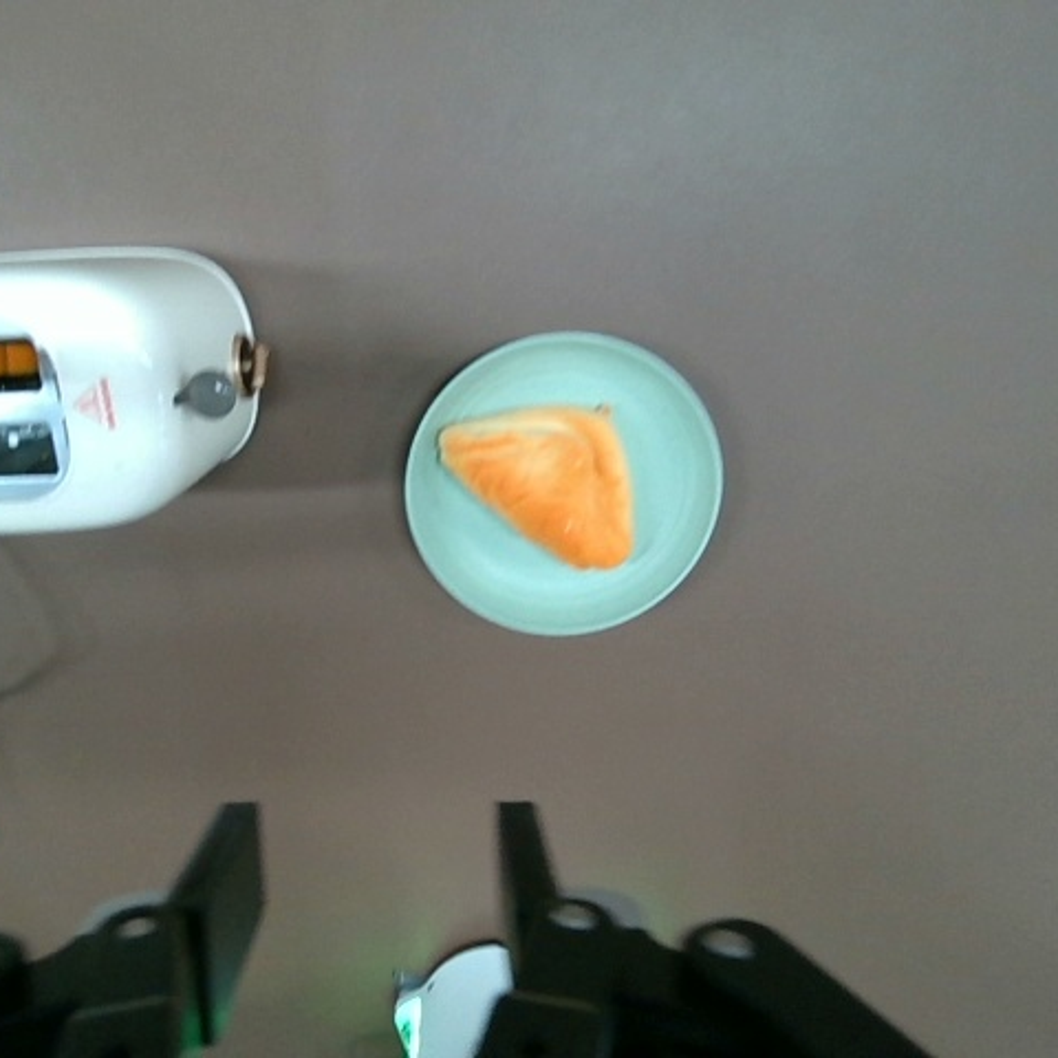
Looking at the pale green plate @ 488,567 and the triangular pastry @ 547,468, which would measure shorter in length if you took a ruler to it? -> The triangular pastry
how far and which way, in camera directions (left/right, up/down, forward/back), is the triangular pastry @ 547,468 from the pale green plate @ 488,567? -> Right 3.2 cm, up 6.3 cm, back 6.9 cm
